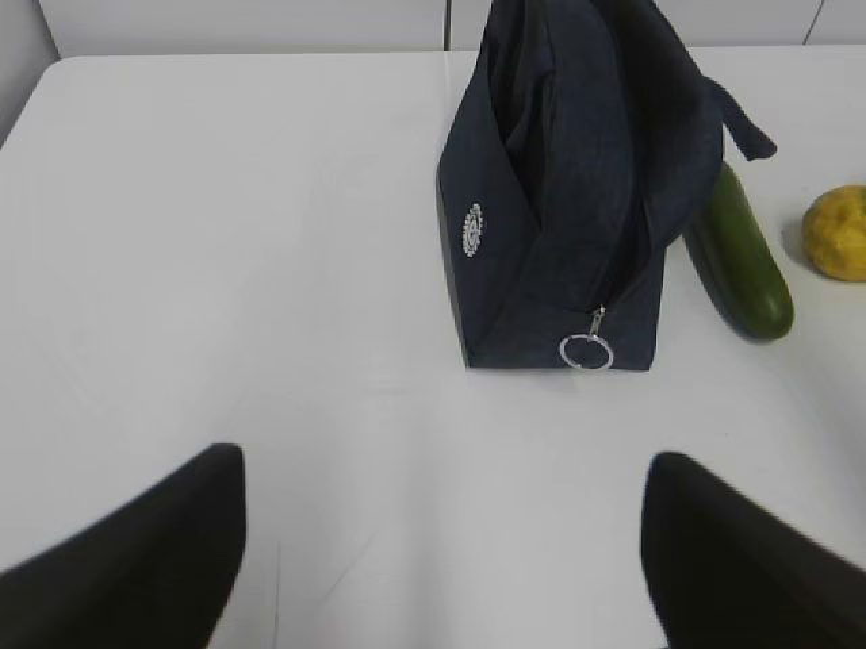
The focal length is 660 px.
- the cucumber depth along approach from the gripper tips: 24.4 centimetres
- distance from fingertips to the lunch bag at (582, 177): 17.5 centimetres
- the cucumber left-right relation to gripper: right
